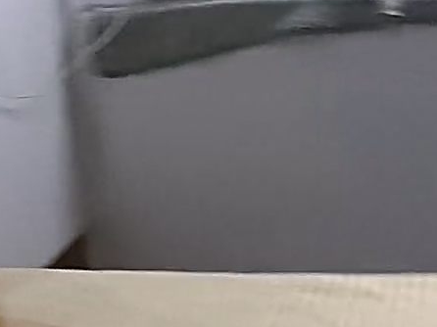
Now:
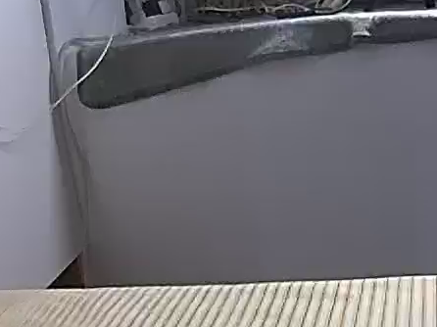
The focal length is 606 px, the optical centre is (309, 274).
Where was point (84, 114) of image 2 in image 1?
[96, 83]
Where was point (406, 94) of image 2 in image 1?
[433, 79]
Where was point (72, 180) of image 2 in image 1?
[82, 151]
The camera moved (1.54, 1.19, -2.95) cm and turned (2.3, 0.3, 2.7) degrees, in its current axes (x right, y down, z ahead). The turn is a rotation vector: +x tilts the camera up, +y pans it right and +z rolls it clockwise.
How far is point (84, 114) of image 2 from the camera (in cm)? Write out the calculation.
In image 1: (96, 83)
Lens distortion: too large to triangulate
Depth by eye ≈ 85.3 cm
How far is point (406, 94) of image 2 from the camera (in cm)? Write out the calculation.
In image 1: (433, 79)
Lens distortion: too large to triangulate
Depth by eye ≈ 79.5 cm
